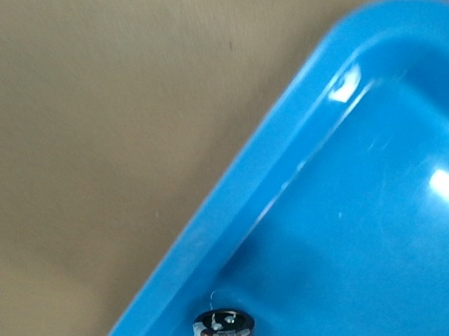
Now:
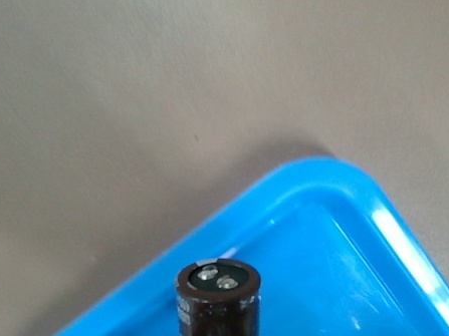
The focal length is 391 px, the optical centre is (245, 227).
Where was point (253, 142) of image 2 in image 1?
[296, 30]
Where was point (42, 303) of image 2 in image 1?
[120, 270]
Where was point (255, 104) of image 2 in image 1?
out of view
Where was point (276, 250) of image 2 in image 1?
[352, 146]
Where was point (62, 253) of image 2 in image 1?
[127, 212]
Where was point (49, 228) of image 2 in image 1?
[108, 189]
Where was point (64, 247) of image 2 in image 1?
[127, 205]
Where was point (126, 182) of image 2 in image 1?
[171, 117]
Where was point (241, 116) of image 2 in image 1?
[276, 4]
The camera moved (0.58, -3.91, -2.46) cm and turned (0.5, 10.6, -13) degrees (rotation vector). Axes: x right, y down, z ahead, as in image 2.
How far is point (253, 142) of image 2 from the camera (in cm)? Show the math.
In image 1: (296, 30)
Lens distortion: small
Corrected for the turn = (296, 30) rotated by (-0.5, -10.6, 13) degrees = (266, 46)
Disparity in y = 46 - 142 = -96 px
Pixels from centre = 46 - 227 = -181 px
Depth = (focal length * move down - pixels from centre * move ahead) / disparity = (391 * (-3.91) - (-181) * (-2.46)) / (-96) = (-1528.81 - 445.26) / (-96) = -1974.07 / (-96) = 20.6 cm
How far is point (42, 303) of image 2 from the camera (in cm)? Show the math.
In image 1: (120, 270)
Lens distortion: small
Corrected for the turn = (120, 270) rotated by (-0.5, -10.6, 13) degrees = (27, 237)
Disparity in y = 237 - 303 = -66 px
Pixels from centre = 237 - 227 = 10 px
Depth = (focal length * move down - pixels from centre * move ahead) / disparity = (391 * (-3.91) - 10 * (-2.46)) / (-66) = (-1528.81 - (-24.6)) / (-66) = -1504.21 / (-66) = 22.8 cm
